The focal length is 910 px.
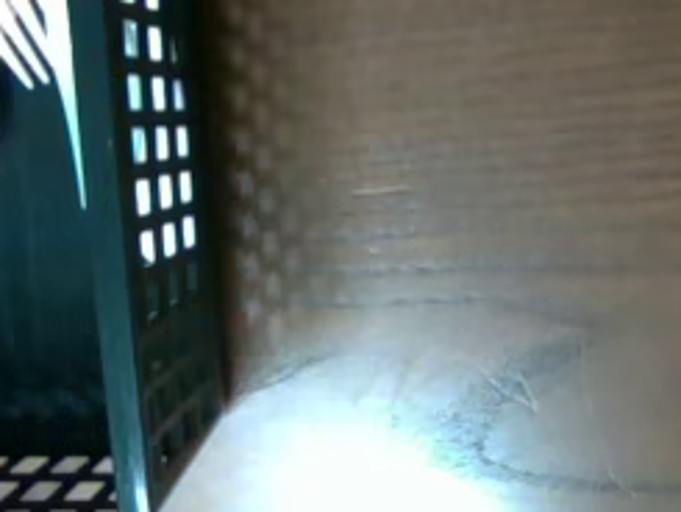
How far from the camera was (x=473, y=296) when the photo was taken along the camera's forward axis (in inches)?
10.58

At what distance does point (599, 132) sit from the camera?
25.3cm

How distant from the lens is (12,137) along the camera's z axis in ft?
0.953

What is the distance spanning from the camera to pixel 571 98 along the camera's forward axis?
25.4 cm

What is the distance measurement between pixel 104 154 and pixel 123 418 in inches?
2.20

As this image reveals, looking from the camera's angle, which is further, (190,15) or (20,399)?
(20,399)

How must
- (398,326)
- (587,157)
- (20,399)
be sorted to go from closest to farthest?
(587,157), (398,326), (20,399)

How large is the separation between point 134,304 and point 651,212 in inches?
5.61

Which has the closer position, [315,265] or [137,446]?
[137,446]

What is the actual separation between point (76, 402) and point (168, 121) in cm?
10.1

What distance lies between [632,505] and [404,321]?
0.091 m

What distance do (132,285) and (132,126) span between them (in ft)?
0.132

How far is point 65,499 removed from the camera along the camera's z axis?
0.277 meters

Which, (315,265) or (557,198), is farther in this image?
(315,265)

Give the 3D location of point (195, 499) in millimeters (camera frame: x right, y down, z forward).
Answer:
(-43, 77, 300)

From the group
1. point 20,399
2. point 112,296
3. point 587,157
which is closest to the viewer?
point 112,296

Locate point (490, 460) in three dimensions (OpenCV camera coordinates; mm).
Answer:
(47, 63, 275)

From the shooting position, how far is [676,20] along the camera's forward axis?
0.243 m

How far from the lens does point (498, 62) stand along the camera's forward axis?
25.8 centimetres

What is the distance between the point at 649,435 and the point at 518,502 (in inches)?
1.81

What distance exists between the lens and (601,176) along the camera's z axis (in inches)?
10.02

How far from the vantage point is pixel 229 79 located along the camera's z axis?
27.7 cm

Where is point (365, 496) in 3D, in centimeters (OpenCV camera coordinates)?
(0.9, 7.5, 28.6)
